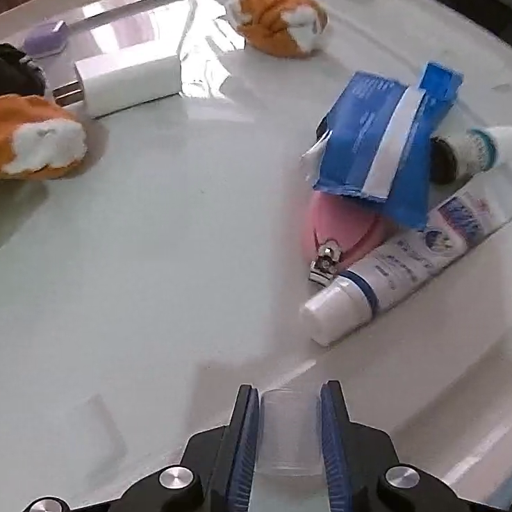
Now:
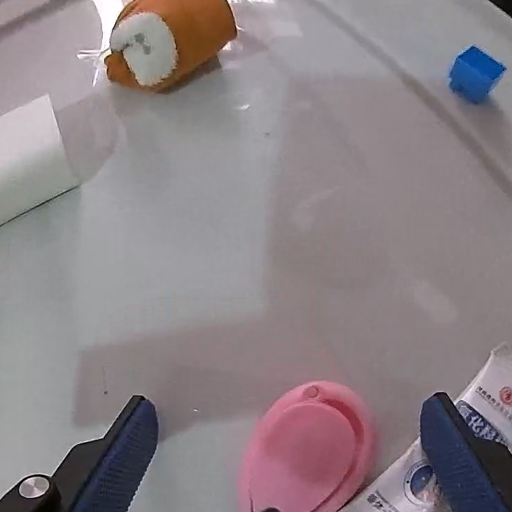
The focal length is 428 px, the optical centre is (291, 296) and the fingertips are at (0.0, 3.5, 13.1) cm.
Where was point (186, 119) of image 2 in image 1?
[264, 70]
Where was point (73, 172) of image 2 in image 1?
[181, 85]
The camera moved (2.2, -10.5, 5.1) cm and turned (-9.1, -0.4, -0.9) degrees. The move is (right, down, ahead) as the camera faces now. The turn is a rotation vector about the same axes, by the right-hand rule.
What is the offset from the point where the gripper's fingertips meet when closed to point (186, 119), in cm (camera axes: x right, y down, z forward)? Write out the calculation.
Match in image 1: (264, 70)
Lens distortion: too large to triangulate
Depth by eye ≈ 15.8 cm
Right of the camera ≈ -4.2 cm
Down from the camera ≈ -7.1 cm
Offset = (right, down, depth) − fingertips = (-4.2, -7.1, 15.8) − (0.0, 3.5, 13.1) = (-4.2, -10.6, 2.7) cm
Would closing now pinch that exact spot? no
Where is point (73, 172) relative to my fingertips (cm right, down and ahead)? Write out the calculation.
Match in image 1: (181, 85)
Lens distortion: too large to triangulate
Depth by eye ≈ 13.6 cm
Right of the camera ≈ -7.9 cm
Down from the camera ≈ -4.5 cm
Offset = (right, down, depth) − fingertips = (-7.9, -4.5, 13.6) − (0.0, 3.5, 13.1) = (-7.9, -8.0, 0.5) cm
Would closing now pinch that exact spot? no
